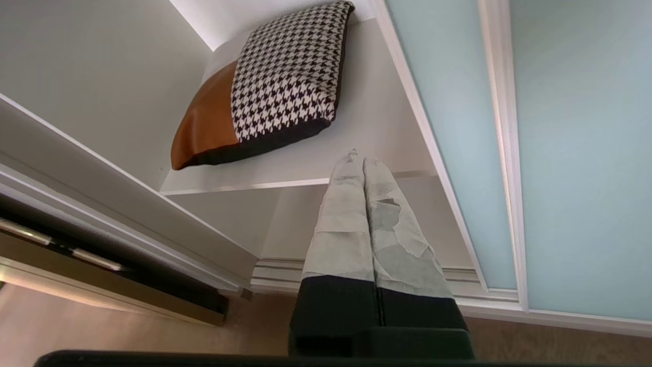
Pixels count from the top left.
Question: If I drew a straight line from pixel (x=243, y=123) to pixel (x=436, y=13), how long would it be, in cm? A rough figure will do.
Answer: Approx. 48 cm.

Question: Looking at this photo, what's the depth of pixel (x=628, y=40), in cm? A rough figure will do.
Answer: Approx. 21 cm.

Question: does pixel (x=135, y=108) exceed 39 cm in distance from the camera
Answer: Yes.

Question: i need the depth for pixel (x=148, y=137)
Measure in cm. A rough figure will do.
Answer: Approx. 83 cm.

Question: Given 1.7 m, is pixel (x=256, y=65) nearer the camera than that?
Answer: Yes.

